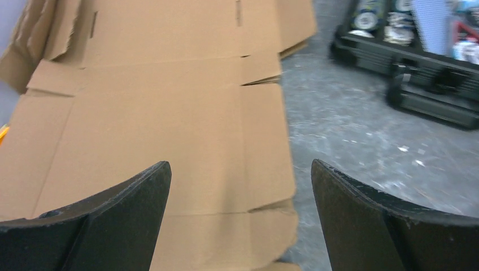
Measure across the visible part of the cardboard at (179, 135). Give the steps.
Real size ≈ 35.8 cm
Edges: (8, 135), (287, 135)
Size in pixels = 287 - 8 = 279 px
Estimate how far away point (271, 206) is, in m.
0.275
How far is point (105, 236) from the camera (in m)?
0.079
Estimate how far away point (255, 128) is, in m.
0.319
